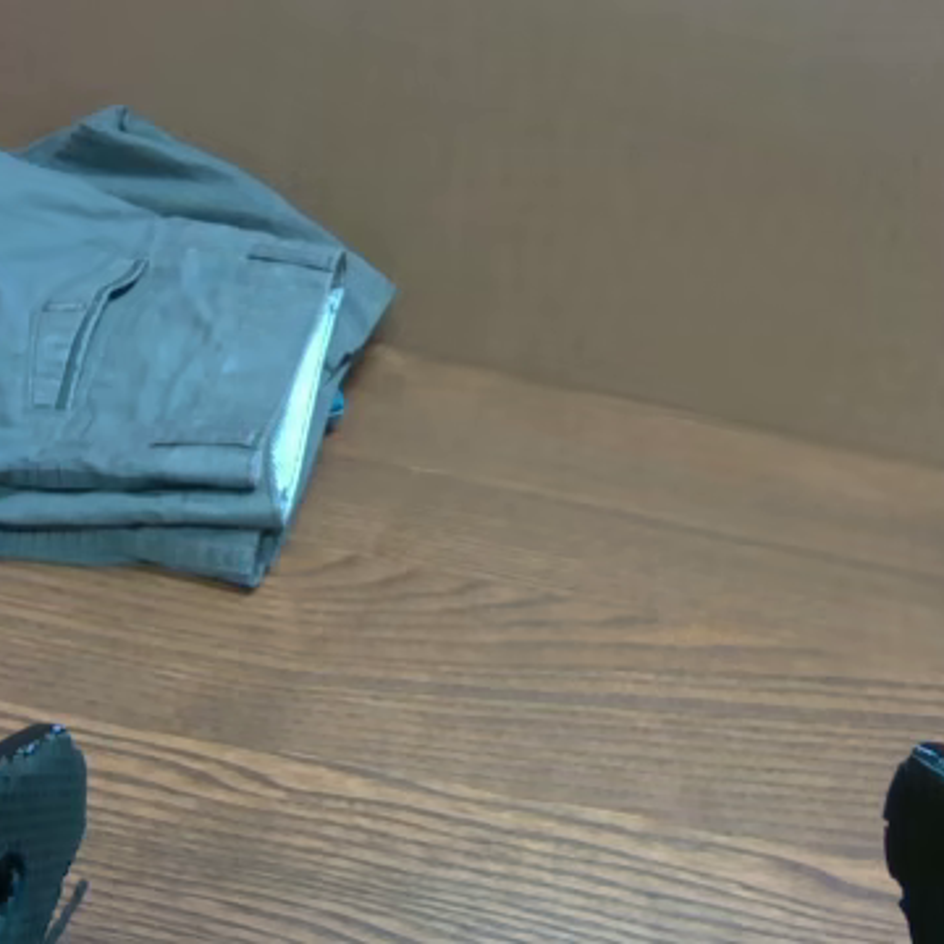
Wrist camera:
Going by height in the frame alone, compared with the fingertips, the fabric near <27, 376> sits higher.
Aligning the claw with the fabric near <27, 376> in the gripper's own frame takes 21cm to the left and 5cm down.
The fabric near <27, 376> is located 36cm from the end effector's fingertips.
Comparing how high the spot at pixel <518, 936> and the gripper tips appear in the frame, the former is lower.
